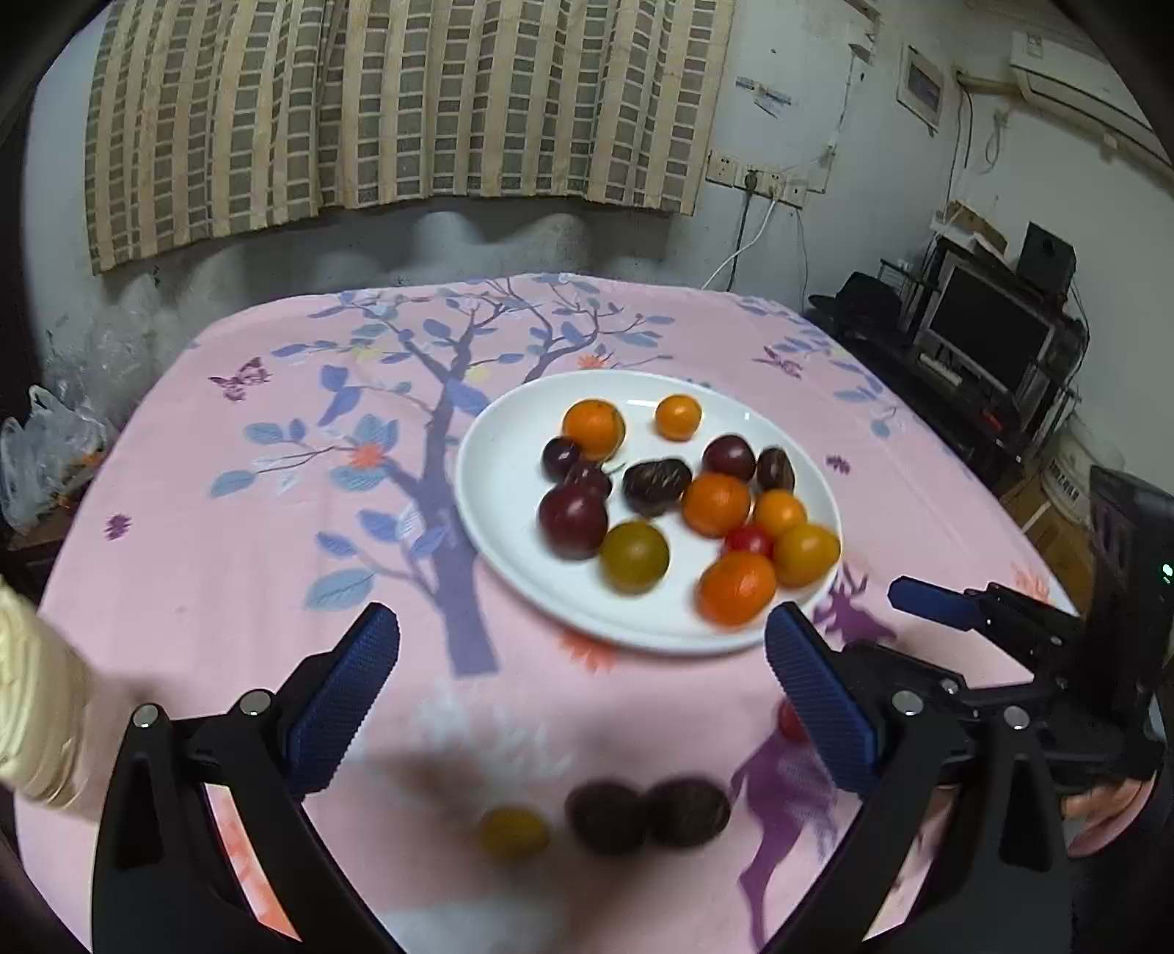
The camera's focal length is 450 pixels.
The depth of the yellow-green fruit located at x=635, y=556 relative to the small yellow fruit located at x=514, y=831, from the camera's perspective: farther.
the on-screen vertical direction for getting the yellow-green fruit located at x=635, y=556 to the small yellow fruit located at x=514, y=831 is down
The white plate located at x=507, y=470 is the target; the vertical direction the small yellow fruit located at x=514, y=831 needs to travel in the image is up.
